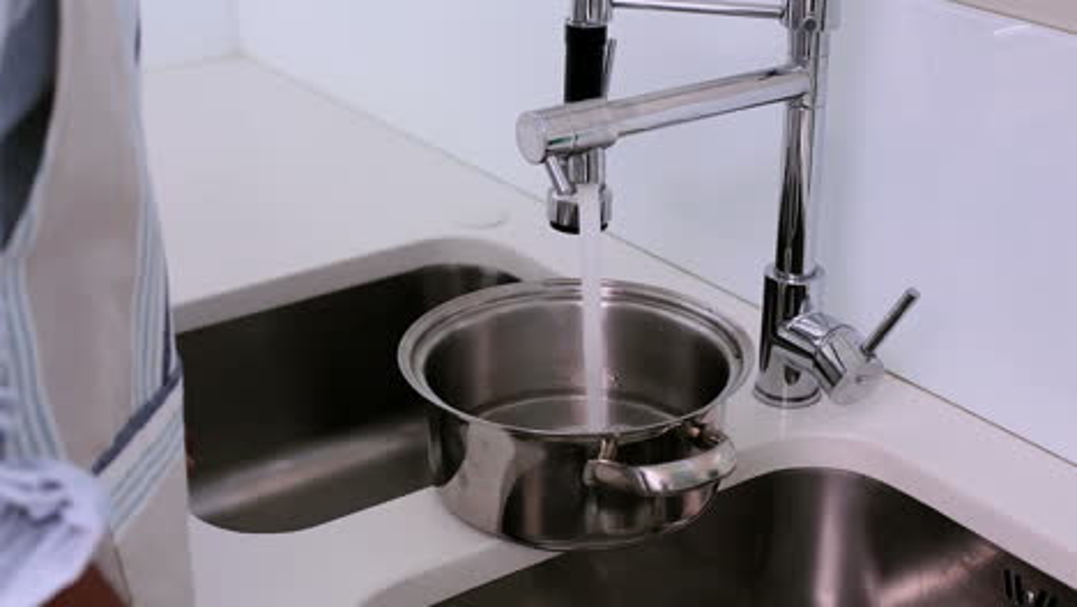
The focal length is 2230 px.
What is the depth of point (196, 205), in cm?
197.6
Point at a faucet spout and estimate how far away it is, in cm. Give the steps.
Pixel: (650, 111)
Edge pixels: (516, 141), (808, 77)
Span in the image = √((808 - 516)² + (141 - 77)²) = 299 px
Real span ≈ 19.5 cm
Distance from the camera = focal length · real span / span in the image = 2230 · 19.5 / 299 = 145.4 cm
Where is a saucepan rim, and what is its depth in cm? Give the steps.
Pixel: (560, 293)
Edge pixels: (403, 343), (753, 357)
Span in the image = √((753 - 403)² + (357 - 343)²) = 350 px
Real span ≈ 24.9 cm
Distance from the camera = focal length · real span / span in the image = 2230 · 24.9 / 350 = 158.6 cm
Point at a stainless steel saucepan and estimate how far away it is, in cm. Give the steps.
Pixel: (544, 410)
Edge pixels: (410, 382), (714, 419)
Span in the image = √((714 - 410)² + (419 - 382)²) = 306 px
Real span ≈ 21.7 cm
Distance from the camera = focal length · real span / span in the image = 2230 · 21.7 / 306 = 158.1 cm
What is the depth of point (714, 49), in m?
1.73
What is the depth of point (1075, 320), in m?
1.51
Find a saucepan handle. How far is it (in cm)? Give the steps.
Pixel: (668, 472)
Edge pixels: (587, 483), (735, 458)
Span in the image = √((735 - 587)² + (483 - 458)²) = 150 px
Real span ≈ 9.5 cm
Distance from the camera = focal length · real span / span in the image = 2230 · 9.5 / 150 = 141.2 cm
